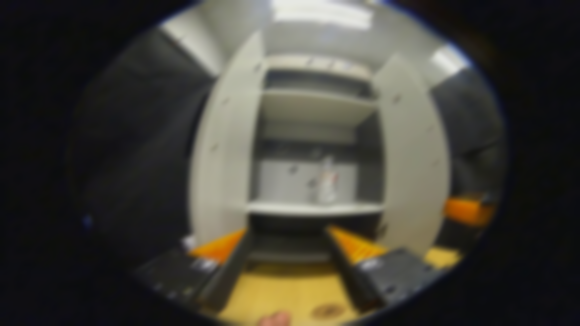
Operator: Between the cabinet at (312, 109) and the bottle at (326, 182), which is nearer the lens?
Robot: The bottle.
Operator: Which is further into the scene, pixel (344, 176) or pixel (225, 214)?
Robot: Pixel (344, 176).
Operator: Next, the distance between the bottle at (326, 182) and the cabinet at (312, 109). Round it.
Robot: 34 cm.
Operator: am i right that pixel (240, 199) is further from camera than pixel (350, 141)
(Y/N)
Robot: N.
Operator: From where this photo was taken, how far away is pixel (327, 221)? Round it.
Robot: 68 cm.
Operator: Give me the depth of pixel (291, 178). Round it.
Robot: 67 cm.
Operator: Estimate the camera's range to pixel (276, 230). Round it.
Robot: 66 cm.
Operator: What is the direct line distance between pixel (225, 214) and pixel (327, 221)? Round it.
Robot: 58 cm.
